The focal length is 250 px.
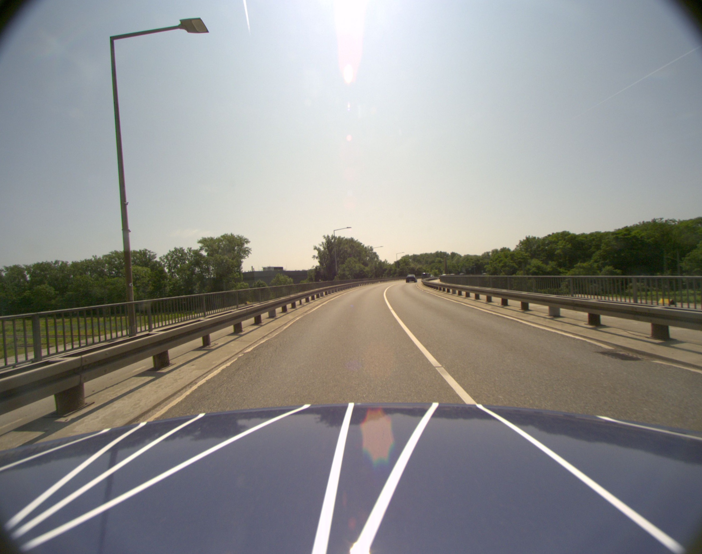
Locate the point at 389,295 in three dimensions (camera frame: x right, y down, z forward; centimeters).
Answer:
(308, 147, 2001)

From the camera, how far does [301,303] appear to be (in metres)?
13.4

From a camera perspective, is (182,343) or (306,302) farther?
(306,302)

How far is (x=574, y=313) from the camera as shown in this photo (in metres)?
6.27

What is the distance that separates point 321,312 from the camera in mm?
11700

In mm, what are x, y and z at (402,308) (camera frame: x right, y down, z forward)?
(2523, 1554, 12129)

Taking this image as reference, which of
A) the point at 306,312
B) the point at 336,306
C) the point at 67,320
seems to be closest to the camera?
the point at 67,320

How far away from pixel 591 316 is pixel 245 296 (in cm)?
1333

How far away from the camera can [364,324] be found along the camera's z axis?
8560mm

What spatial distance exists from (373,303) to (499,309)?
6565 millimetres

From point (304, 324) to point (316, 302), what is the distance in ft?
21.7

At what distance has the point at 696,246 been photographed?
74.2 metres

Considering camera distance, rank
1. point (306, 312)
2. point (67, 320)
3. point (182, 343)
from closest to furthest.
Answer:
1. point (182, 343)
2. point (67, 320)
3. point (306, 312)

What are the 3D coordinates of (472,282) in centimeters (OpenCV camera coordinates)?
(1014, 44, 2065)

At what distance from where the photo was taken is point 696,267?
73.8 m

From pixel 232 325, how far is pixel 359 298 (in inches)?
481

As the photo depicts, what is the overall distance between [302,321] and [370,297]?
9602 millimetres

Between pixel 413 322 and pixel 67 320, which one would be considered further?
pixel 413 322

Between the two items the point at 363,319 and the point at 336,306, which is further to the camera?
the point at 336,306

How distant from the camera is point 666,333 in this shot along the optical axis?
442cm

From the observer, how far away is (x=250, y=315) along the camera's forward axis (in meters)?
6.97

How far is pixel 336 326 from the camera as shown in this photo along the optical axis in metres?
8.38

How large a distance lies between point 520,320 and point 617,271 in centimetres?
9975
